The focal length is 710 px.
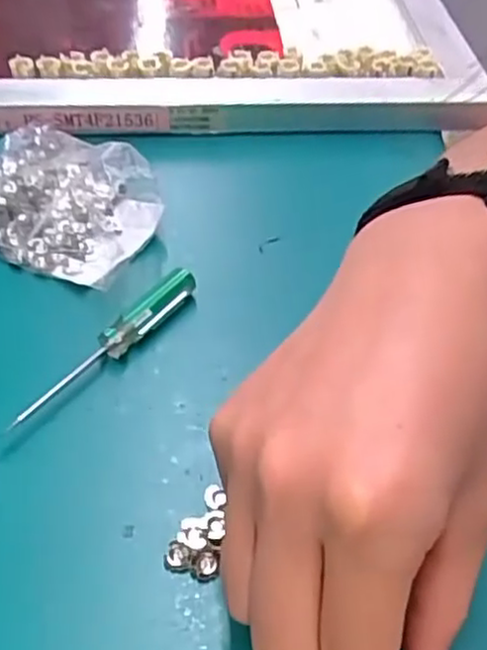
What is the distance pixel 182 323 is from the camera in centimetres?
34.3

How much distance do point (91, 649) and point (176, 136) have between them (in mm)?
312

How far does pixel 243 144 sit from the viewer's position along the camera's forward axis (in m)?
0.45

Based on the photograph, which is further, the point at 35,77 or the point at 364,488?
the point at 35,77

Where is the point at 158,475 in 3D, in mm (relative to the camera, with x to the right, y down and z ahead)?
(-34, 60, 279)

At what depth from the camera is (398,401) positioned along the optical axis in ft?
0.60

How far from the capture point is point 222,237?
19.27 inches

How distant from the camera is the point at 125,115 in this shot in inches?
17.05

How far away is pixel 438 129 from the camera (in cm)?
45.9

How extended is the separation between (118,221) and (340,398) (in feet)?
0.74

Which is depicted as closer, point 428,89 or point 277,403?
point 277,403

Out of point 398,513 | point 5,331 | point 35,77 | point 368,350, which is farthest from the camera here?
point 35,77

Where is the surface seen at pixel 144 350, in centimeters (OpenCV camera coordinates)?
(-4.5, 1.2, 32.4)

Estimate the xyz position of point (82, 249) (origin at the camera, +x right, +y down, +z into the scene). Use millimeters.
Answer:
(-81, -37, 365)

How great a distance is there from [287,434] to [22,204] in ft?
0.80

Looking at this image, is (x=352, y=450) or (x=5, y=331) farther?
(x=5, y=331)

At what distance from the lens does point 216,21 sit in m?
0.53

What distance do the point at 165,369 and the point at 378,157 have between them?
23.0cm

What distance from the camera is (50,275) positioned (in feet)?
1.16

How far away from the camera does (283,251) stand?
1.638 ft

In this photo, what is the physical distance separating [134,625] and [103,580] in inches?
0.82

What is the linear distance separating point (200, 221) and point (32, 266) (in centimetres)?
15.0

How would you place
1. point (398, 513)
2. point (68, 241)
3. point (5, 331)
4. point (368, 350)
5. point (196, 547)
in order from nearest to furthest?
point (398, 513), point (368, 350), point (196, 547), point (5, 331), point (68, 241)
